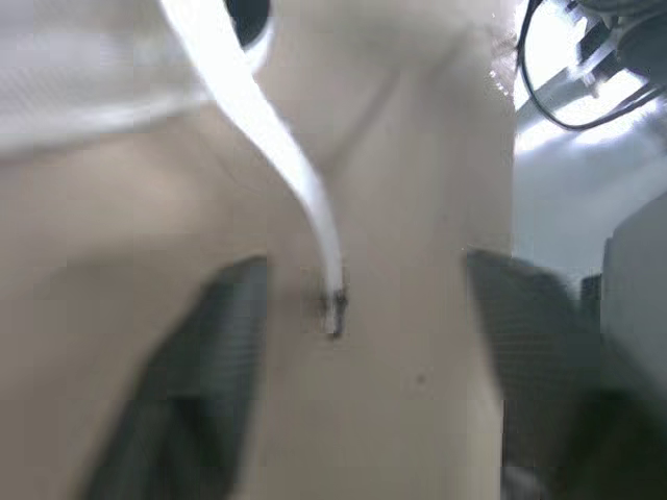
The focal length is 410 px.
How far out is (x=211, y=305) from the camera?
0.07m

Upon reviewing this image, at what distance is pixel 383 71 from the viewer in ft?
0.71

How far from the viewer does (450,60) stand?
10.45 inches

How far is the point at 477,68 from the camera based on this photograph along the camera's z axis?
0.928ft

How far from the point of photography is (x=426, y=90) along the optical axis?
0.770 feet

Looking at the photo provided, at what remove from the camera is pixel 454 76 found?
10.25 inches

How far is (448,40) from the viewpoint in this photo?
0.27 meters

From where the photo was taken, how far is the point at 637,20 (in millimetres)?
263

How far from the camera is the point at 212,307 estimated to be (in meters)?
0.07

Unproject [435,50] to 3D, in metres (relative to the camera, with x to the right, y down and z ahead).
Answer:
(0.063, -0.125, 0.259)
